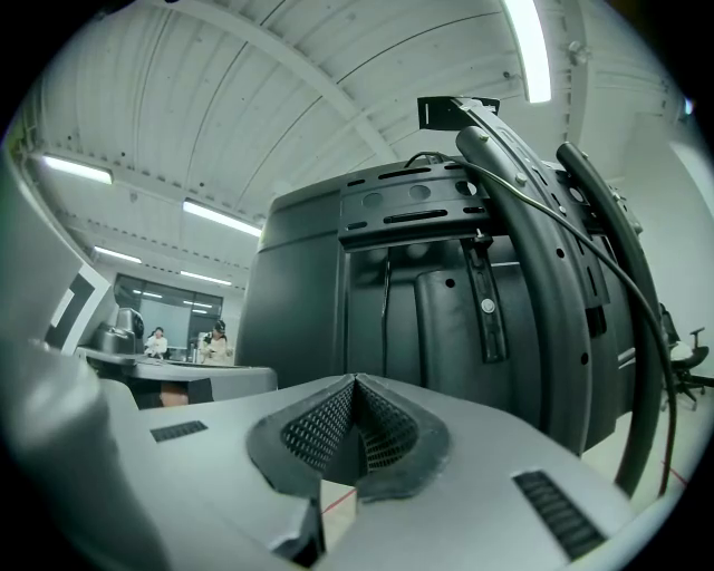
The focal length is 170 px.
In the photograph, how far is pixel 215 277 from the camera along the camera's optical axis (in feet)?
10.86

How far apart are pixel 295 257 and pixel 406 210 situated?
0.747ft

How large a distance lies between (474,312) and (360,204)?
0.662 ft

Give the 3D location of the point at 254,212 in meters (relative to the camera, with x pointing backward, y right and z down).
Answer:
(-2.081, -1.457, -1.142)

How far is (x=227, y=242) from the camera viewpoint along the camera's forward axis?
102.27 inches

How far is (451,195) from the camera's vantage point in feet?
0.60

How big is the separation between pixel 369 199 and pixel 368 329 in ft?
0.60

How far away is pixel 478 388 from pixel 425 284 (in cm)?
12.9

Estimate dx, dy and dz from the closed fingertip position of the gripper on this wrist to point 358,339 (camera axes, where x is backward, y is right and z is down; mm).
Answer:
(-110, 10, 10)

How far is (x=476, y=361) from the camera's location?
145 mm

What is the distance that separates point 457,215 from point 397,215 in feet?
0.24

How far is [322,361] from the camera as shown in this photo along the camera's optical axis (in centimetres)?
22.3

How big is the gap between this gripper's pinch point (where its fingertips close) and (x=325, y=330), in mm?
138

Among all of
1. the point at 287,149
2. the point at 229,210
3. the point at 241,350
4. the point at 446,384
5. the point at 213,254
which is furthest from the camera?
the point at 213,254

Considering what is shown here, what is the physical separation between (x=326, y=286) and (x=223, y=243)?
3.51 m

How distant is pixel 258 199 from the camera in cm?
186.1

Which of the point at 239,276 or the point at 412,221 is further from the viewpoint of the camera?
the point at 239,276

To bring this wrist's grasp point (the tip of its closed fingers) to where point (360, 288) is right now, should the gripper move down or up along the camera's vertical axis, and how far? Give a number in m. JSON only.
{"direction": "up", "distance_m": 0.058}

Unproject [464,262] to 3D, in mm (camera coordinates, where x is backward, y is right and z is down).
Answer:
(-191, 137, -37)

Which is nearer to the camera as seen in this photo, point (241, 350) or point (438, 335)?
point (438, 335)

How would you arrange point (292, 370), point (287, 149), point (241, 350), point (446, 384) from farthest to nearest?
point (287, 149)
point (241, 350)
point (292, 370)
point (446, 384)

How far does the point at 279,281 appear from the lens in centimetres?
31.2

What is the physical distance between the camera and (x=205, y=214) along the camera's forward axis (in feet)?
4.67

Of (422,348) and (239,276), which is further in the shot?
(239,276)

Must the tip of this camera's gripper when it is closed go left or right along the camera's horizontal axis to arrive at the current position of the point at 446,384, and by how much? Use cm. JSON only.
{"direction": "right", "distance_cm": 10.1}

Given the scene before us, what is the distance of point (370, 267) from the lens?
0.25 m

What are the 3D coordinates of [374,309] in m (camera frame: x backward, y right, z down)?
(-0.224, 0.024, 0.024)
